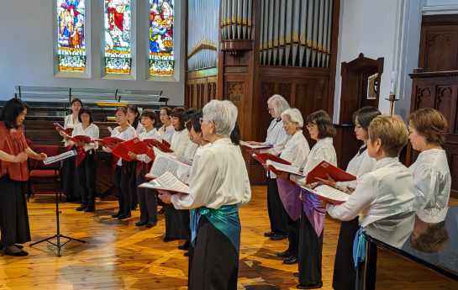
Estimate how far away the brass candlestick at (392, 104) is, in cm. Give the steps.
Edge pixels: (395, 95), (389, 113)
Real span ≈ 24.3 cm
Apparent span = √((395 − 389)² + (113 − 95)²) = 19 px
Focal length ≈ 430 px
Depth = focal length × real span ÷ apparent span = 430 × 24.3 ÷ 19 = 549.9 cm
